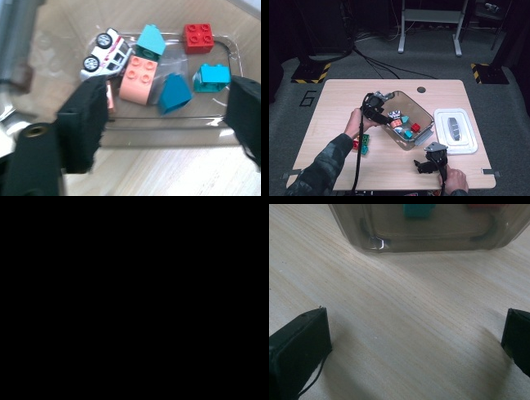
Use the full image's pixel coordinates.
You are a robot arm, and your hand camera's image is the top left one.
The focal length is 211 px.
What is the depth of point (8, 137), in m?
0.228
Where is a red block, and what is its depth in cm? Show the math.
Pixel: (198, 38)
Edge pixels: (198, 24), (199, 53)
Size in the image = sqrt((199 - 198)^2 + (53 - 24)^2) = 29 px
Physical size: about 3.5 cm
Depth = focal length * physical size / size in the image = 211 * 3.5 / 29 = 25.5 cm
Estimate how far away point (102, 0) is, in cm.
29.3
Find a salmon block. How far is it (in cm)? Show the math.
Pixel: (138, 79)
Edge pixels: (131, 102), (143, 58)
Size in the image = sqrt((143 - 131)^2 + (102 - 58)^2) = 46 px
Physical size: about 5.1 cm
Depth = focal length * physical size / size in the image = 211 * 5.1 / 46 = 23.4 cm
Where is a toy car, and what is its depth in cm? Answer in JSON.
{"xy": [105, 54], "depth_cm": 21.8}
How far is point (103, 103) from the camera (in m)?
0.094
